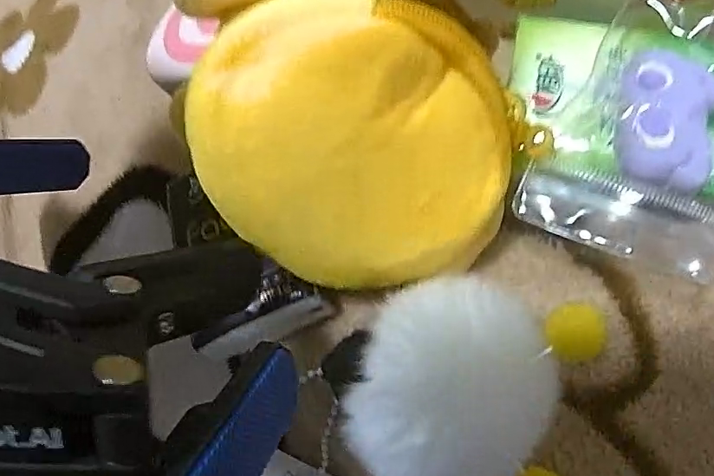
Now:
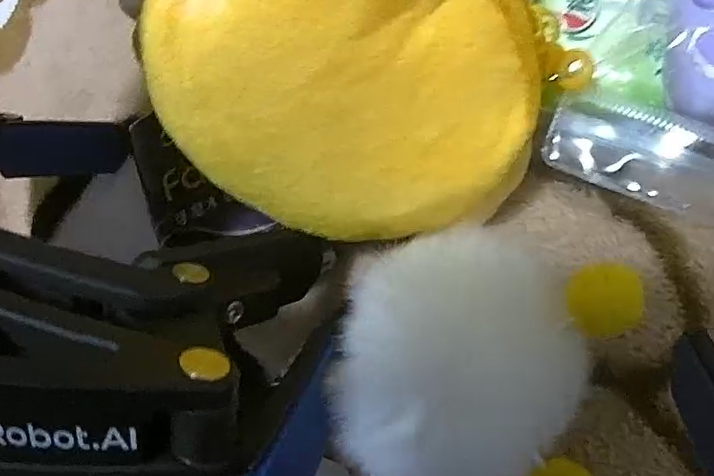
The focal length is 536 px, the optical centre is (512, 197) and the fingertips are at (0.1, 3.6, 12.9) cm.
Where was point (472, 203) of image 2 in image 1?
[457, 253]
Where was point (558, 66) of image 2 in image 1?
[525, 138]
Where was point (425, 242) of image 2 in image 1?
[421, 286]
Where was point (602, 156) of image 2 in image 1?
[561, 210]
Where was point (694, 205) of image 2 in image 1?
[637, 252]
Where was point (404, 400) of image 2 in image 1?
[413, 417]
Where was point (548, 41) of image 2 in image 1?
[517, 119]
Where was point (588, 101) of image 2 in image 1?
[550, 166]
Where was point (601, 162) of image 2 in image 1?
[560, 215]
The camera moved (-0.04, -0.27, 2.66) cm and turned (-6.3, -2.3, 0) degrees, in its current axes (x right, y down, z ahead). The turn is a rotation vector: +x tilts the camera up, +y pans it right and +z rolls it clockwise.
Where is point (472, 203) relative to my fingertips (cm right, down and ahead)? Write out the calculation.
In image 1: (457, 253)
Lens distortion: small
Corrected for the turn = (457, 253) rotated by (6.3, 2.3, 0) degrees = (479, 194)
Parallax in y = 194 - 203 = -9 px, too small to triangulate
Depth ≈ 11.9 cm
Right of the camera = (x - centre x) × depth / focal length = (472 - 512) × 11.9 / 536 = -0.9 cm
Down from the camera = (y - centre y) × depth / focal length = (203 - 197) × 11.9 / 536 = 0.1 cm
Offset = (right, down, depth) - fingertips = (-0.9, 0.1, 11.9) - (0.1, 3.6, 12.9) = (-1.0, -3.5, -1.0) cm
Between the fingers? no
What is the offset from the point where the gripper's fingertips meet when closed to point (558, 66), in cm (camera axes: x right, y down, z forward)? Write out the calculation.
In image 1: (525, 138)
Lens distortion: too large to triangulate
Depth ≈ 11.6 cm
Right of the camera = (x - centre x) × depth / focal length = (558 - 512) × 11.6 / 536 = 1.0 cm
Down from the camera = (y - centre y) × depth / focal length = (66 - 197) × 11.6 / 536 = -2.8 cm
Offset = (right, down, depth) - fingertips = (1.0, -2.8, 11.6) - (0.1, 3.6, 12.9) = (0.9, -6.4, -1.3) cm
Between the fingers? no
